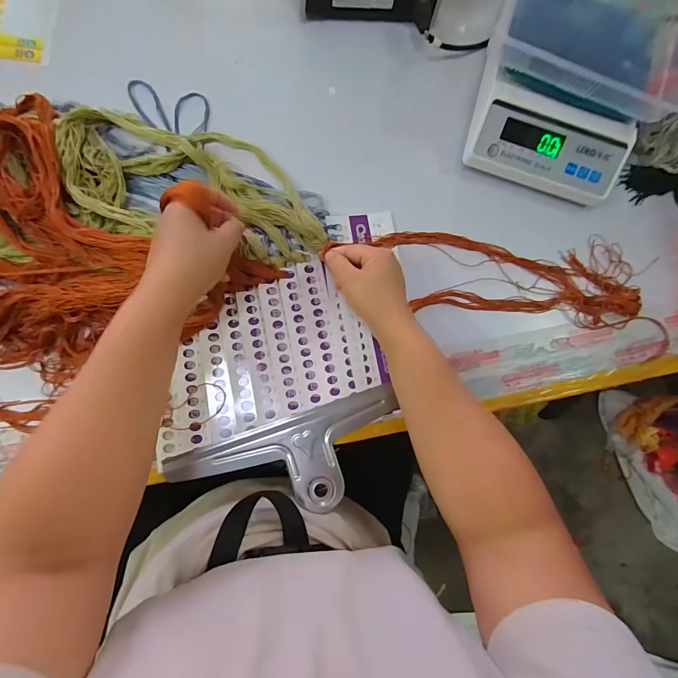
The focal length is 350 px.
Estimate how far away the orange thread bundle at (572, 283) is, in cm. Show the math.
Opposite edges: (371, 245), (630, 265)
Physical span ≈ 31.9 cm
Span in the image = √((630 - 371)² + (265 - 245)²) = 260 px
Depth = focal length × physical span / span in the image = 350 × 31.9 / 260 = 42.9 cm
